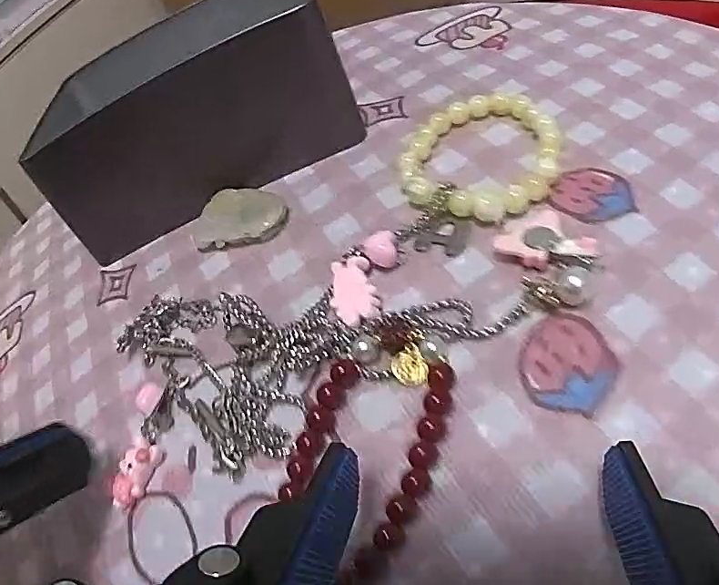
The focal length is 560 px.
So how far is the spot at pixel (517,127) from the pink bunny charm @ (136,474)?
1. 7 inches 2. 4 inches 3. 13 inches 4. 2 inches
1
Is the spot at pixel (633,291) or is the spot at pixel (446,2) the farther one from the camera?
1. the spot at pixel (446,2) 2. the spot at pixel (633,291)
1
what depth is the pink bunny charm @ (136,474) at
1. 12 inches 2. 7 inches
2
depth of the spot at pixel (517,127)
1. 8 inches 2. 17 inches 3. 12 inches 4. 25 inches
1
I'd like the distance from the camera to the spot at pixel (178,110).
1. 15 inches 2. 8 inches 3. 5 inches 4. 27 inches
2
Given the spot at pixel (197,519) and the spot at pixel (491,467), return the one farther from the camera.
1. the spot at pixel (491,467) 2. the spot at pixel (197,519)
2
The spot at pixel (491,467) is how far from the spot at pixel (446,2)?
1. 73 inches 2. 20 inches 3. 38 inches 4. 137 inches
3
The spot at pixel (361,419) is how far from the spot at pixel (178,110)?
1. 3 inches 2. 6 inches
2
